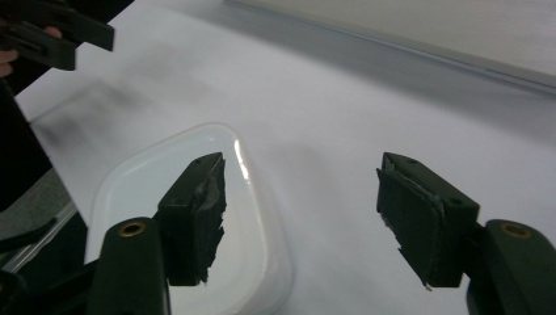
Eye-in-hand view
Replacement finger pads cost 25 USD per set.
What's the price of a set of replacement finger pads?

25 USD

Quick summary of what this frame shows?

A wrist-camera view of two open black gripper jaws over a white surface, with a white rounded-corner container at the lower left and part of another dark gripper-like tool at the upper left.

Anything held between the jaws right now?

No, nothing between them

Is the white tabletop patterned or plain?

Plain, no obvious pattern

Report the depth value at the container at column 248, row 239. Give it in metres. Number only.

0.145

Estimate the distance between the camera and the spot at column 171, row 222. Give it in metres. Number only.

0.070

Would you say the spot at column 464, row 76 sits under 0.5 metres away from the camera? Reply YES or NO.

YES

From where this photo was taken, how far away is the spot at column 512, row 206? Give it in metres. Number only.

0.171

